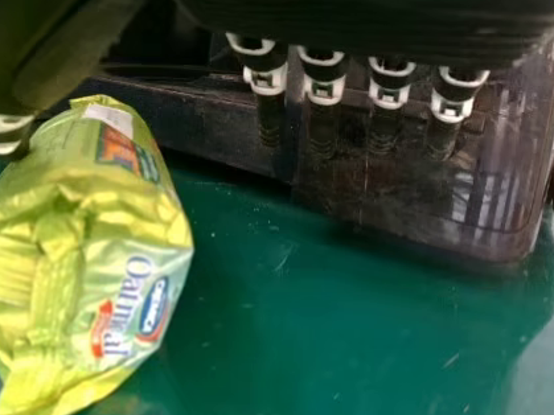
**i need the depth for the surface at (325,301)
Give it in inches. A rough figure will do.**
7

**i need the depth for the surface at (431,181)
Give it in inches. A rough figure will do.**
7

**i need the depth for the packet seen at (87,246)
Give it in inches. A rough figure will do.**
4

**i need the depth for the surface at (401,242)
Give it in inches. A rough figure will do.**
9

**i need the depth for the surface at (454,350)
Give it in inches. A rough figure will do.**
6

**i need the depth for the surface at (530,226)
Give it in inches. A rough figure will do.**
7

